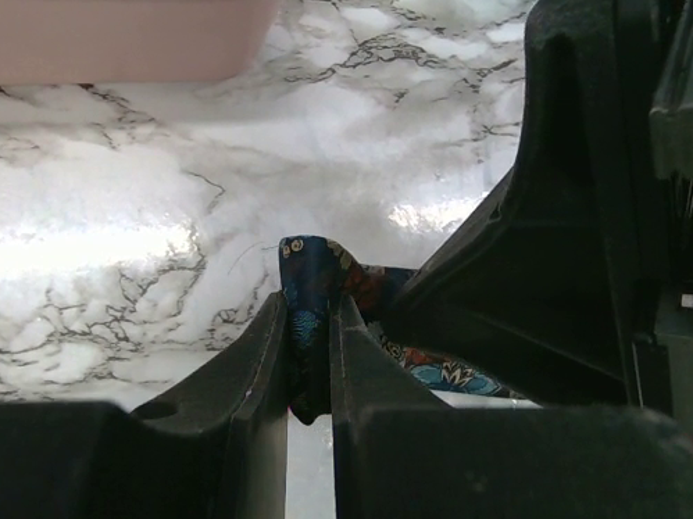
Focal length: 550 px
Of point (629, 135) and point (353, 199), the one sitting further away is point (353, 199).
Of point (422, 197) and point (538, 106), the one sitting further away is point (422, 197).
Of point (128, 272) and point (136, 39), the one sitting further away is point (128, 272).
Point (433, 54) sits 23.1 cm from the camera.
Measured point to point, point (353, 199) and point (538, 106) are 13.6 cm apart.
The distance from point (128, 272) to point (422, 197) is 11.8 cm.
